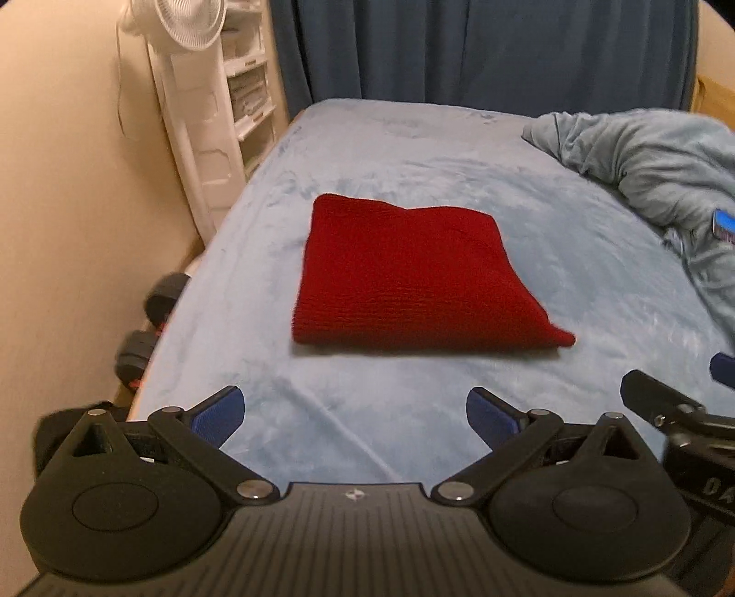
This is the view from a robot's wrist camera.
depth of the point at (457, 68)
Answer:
It's 114.1 centimeters away.
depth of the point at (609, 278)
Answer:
It's 49.4 centimeters away.
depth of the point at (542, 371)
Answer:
It's 37.3 centimeters away.
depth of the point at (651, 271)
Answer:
It's 51.1 centimeters away.
